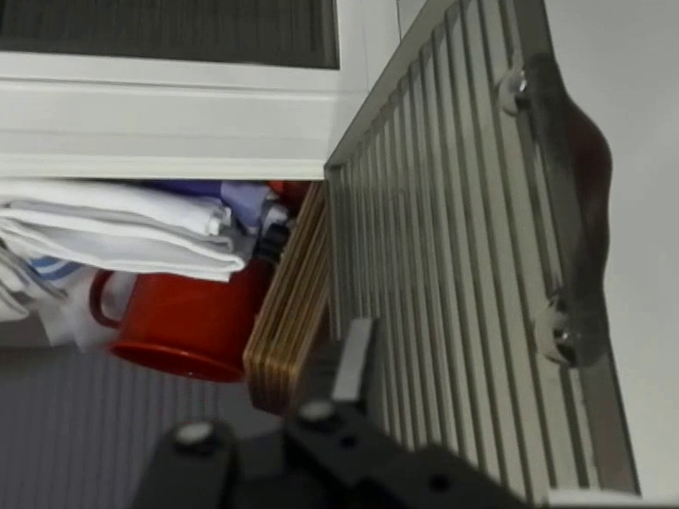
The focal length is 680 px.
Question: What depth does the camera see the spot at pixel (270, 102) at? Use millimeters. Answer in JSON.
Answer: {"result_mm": 387}

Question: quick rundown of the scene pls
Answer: Wrist view, apparently sideways, of an open compartment with a ribbed panel and a curved handle on the right. Inside are folded white cloths, a red mug and a brown layered, wood-looking item. The dark gripper is blurry at the bottom, near the brown item.

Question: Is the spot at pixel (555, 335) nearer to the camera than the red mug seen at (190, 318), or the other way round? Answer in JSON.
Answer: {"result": "spot at pixel (555, 335)"}

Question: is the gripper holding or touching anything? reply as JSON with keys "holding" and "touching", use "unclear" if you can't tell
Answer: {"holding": "unclear", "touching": "unclear"}

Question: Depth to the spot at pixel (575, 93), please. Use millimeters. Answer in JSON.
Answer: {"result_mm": 839}

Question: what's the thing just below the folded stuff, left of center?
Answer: red mug

